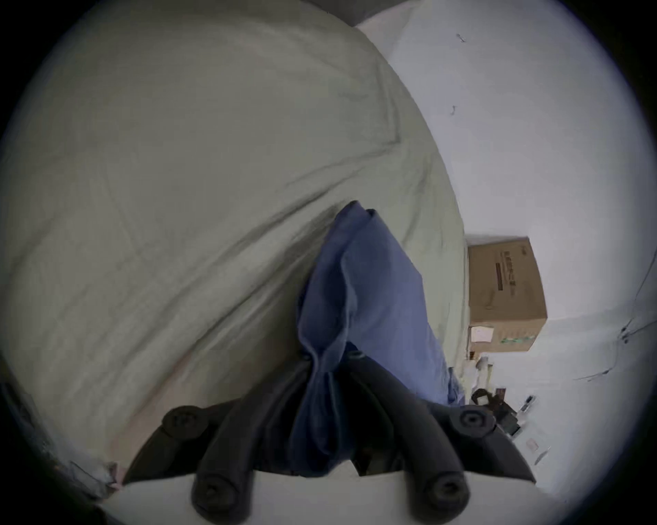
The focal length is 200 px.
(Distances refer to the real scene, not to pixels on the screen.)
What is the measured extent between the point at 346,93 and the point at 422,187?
224 mm

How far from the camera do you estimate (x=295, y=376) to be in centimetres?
7.5

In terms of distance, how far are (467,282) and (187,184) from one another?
1.173 meters

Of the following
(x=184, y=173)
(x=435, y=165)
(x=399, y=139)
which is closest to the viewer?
(x=184, y=173)

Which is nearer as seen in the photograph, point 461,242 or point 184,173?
point 184,173

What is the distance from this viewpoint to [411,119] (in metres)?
0.409

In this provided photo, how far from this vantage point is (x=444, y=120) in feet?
2.217

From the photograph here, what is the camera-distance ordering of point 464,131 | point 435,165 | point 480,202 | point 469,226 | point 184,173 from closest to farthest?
point 184,173, point 435,165, point 464,131, point 480,202, point 469,226

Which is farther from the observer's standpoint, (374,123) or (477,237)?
(477,237)

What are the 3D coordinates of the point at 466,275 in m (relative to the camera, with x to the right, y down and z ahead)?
(0.688, 0.065, 0.817)

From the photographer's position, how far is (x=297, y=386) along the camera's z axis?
0.230 feet

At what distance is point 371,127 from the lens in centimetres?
19.5

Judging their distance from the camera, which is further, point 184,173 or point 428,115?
point 428,115

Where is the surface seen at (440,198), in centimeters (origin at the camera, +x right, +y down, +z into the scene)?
(31.0, -17.8, 46.6)

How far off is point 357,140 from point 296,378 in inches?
7.79

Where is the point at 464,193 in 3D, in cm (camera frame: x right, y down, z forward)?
(79.4, -40.7, 91.7)

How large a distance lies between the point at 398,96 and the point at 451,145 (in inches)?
23.77

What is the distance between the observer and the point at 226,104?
73 mm

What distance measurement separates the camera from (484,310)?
0.845 m

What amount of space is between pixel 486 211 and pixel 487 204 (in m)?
0.052

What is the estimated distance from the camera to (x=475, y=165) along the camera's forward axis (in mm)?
765

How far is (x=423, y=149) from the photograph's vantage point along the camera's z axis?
1.401 ft
